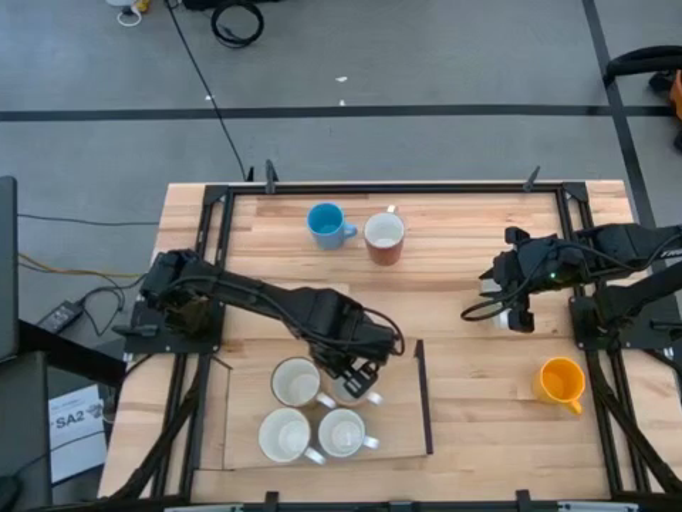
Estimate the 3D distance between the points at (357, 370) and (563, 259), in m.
0.376
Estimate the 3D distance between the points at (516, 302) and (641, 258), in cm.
20.9
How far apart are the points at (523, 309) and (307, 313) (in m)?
0.358
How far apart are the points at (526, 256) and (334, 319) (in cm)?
29.4
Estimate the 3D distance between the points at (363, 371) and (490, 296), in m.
0.262
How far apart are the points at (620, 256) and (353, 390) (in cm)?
45.9
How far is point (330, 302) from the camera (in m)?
0.634
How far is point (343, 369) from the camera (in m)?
0.786
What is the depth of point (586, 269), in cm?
65.4
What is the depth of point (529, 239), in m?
0.807
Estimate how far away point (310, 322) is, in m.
0.620
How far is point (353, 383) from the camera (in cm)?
75.4
